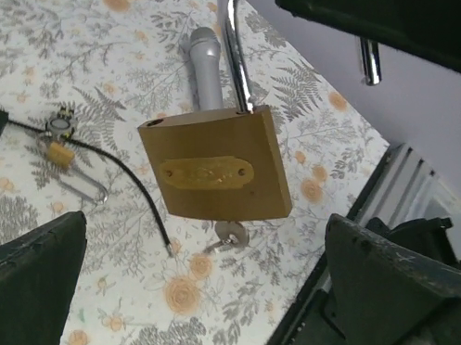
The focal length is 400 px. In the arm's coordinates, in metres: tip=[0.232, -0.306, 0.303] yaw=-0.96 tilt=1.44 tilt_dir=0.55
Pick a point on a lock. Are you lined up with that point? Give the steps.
Lock: at (212, 148)
Spot straight below the gripper: (81, 340)
Error right in the picture ≈ 0.005 m
Error up in the picture ≈ 0.035 m
Picture right, in the arm's axes = (cos(yaw), sin(yaw)) = (cos(-0.96), sin(-0.96)) = (0.574, -0.819)
Picture up, in the arm's axes = (-sin(yaw), cos(yaw)) = (0.819, 0.574)
Move = error right · picture right + error up · picture up = 0.005 · (0.574, -0.819) + 0.035 · (0.819, 0.574) = (0.032, 0.016) m
Target = tip + move = (0.232, -0.306) + (0.032, 0.016) = (0.264, -0.290) m
Length of the move = √(0.032² + 0.016²) = 0.036 m
Lined up (within 0.02 m)? 0.036 ≥ 0.02, so no
